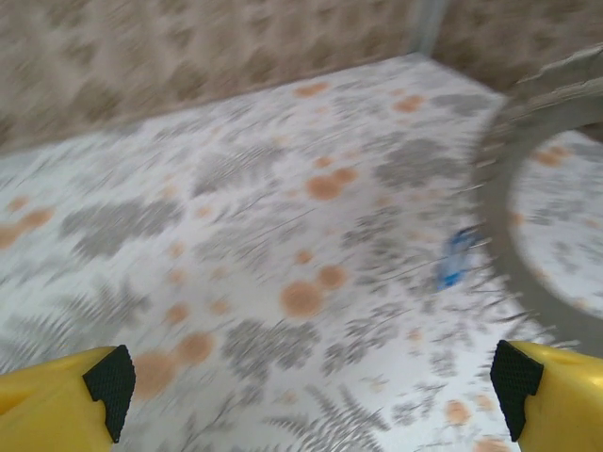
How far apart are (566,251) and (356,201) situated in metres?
0.254

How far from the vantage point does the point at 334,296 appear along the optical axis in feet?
1.193

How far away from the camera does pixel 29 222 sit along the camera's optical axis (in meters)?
0.401

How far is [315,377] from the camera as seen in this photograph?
30.7 cm

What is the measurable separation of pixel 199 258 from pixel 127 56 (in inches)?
13.80

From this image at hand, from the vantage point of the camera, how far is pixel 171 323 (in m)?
0.331

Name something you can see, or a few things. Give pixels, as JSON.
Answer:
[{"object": "grey keyring hoop", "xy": [498, 201]}]

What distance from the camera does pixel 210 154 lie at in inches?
20.12

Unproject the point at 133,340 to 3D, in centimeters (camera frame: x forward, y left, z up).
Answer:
(31.7, 14.9, -9.9)

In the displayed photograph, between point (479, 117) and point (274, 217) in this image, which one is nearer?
point (274, 217)

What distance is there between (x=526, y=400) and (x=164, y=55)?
0.625 metres

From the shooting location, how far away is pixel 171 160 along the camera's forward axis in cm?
49.6

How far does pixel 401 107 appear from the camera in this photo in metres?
0.649

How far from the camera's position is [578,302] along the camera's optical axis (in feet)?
1.243

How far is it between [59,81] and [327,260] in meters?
0.444

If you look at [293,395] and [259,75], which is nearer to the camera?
[293,395]

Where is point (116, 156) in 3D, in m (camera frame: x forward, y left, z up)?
(0.492, 0.254, 0.094)

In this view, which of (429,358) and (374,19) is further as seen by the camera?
(374,19)
